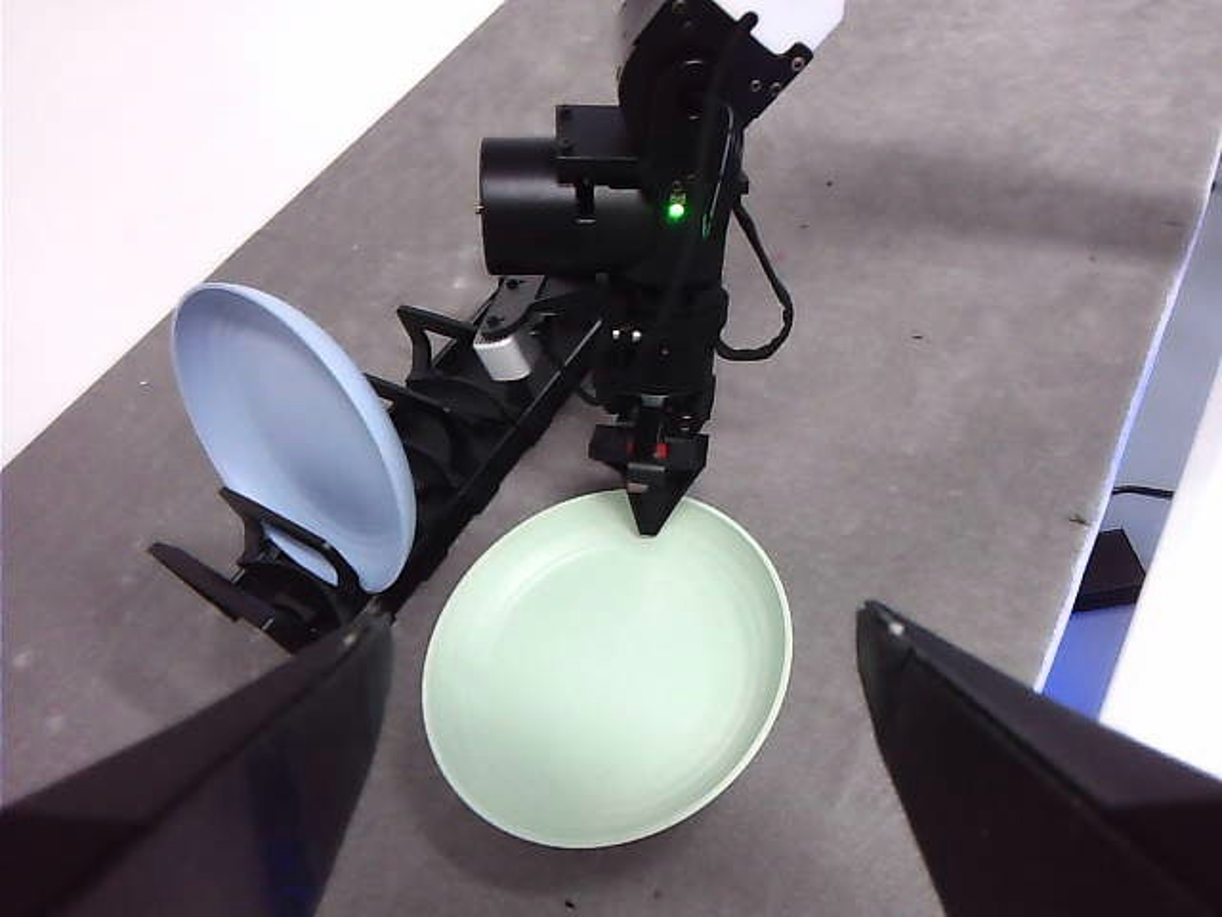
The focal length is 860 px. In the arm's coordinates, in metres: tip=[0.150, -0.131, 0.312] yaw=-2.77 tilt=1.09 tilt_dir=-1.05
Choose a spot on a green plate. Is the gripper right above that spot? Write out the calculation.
Green plate: pixel (606, 696)
Where the gripper would land: below the image
Offset right in the image: about -0.098 m
Offset up in the image: about 0.142 m
Image right, in the arm's axes = (cos(yaw), sin(yaw)) = (cos(-2.77), sin(-2.77)) = (-0.932, -0.363)
Image up, in the arm's axes = (-sin(yaw), cos(yaw)) = (0.363, -0.932)
Move = offset right * image right + offset up * image up = -0.098 * (-0.932, -0.363) + 0.142 * (0.363, -0.932) = (0.143, -0.097) m
Goal = tip + move = (0.150, -0.131) + (0.143, -0.097) = (0.293, -0.228) m
Distance to move = sqrt(0.143^2 + (-0.097)^2) = 0.173 m
Lined up (within 0.02 m)? 0.173 >= 0.02, so no
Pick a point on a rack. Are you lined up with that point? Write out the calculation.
Rack: pixel (461, 449)
Where the gripper would land: below the image
Offset right in the image: about -0.185 m
Offset up in the image: about 0.305 m
Image right, in the arm's axes = (cos(yaw), sin(yaw)) = (cos(-2.77), sin(-2.77)) = (-0.932, -0.363)
Image up, in the arm's axes = (-sin(yaw), cos(yaw)) = (0.363, -0.932)
Move = offset right * image right + offset up * image up = -0.185 * (-0.932, -0.363) + 0.305 * (0.363, -0.932) = (0.283, -0.217) m
Goal = tip + move = (0.150, -0.131) + (0.283, -0.217) = (0.433, -0.348) m
Distance to move = sqrt(0.283^2 + (-0.217)^2) = 0.357 m
Lined up (within 0.02 m)? 0.357 >= 0.02, so no
